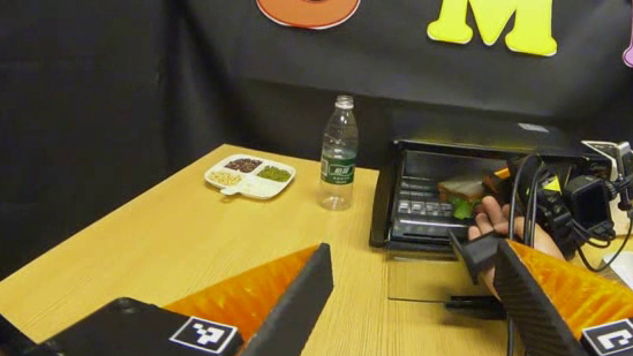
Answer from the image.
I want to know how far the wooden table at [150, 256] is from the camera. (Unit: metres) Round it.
0.44

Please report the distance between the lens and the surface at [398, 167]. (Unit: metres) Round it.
0.44

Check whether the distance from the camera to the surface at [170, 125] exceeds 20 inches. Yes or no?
Yes

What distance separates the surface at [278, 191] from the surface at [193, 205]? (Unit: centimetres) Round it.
15

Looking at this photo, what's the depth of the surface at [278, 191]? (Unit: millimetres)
642

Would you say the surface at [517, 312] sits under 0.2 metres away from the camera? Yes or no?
Yes

